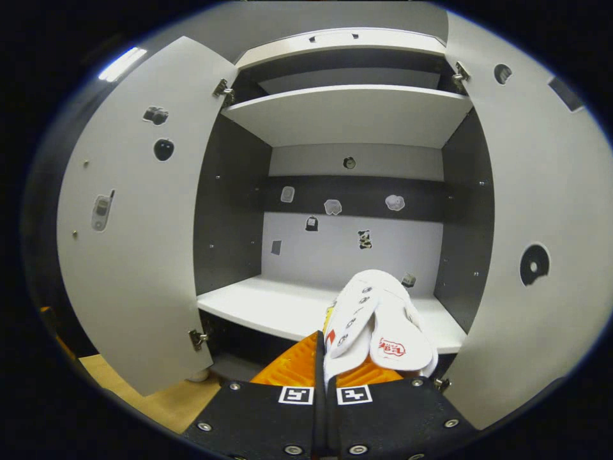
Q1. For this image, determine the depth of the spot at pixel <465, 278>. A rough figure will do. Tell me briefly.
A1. The spot at pixel <465, 278> sits 27 cm from the camera.

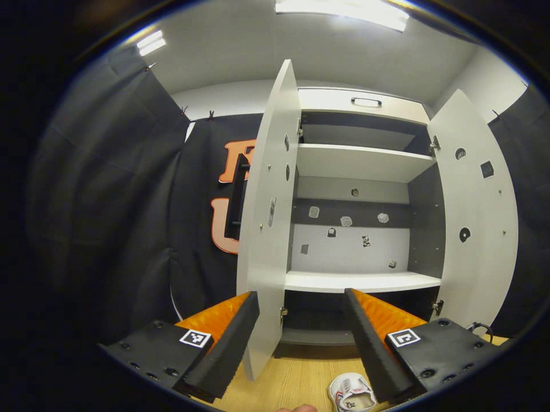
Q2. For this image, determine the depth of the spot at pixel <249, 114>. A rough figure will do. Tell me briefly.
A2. The spot at pixel <249, 114> sits 121 cm from the camera.

